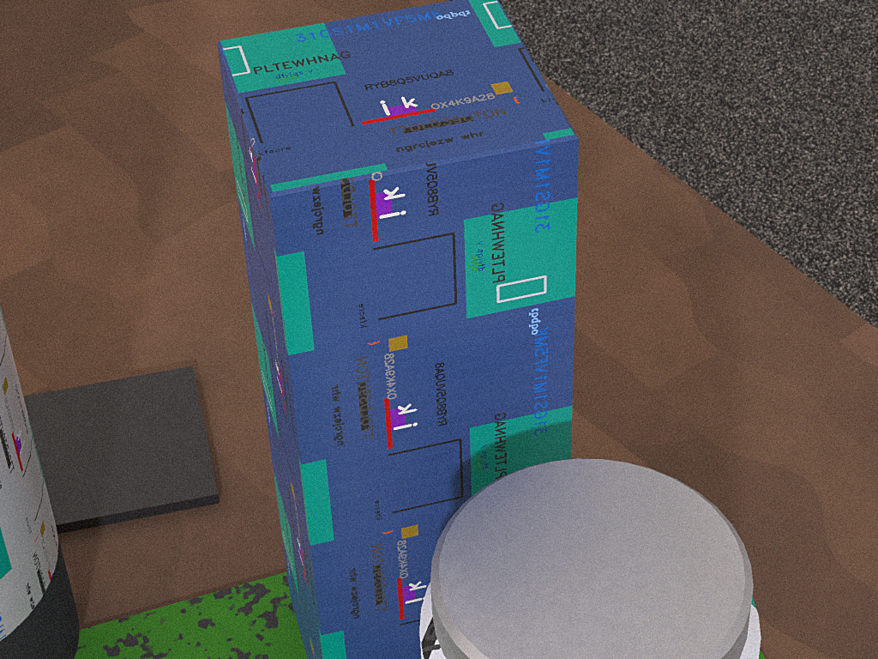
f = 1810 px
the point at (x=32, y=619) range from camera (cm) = 53.8
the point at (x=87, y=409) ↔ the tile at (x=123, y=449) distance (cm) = 2.6
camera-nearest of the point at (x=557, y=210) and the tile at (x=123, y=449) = point at (x=557, y=210)
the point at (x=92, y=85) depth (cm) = 82.1
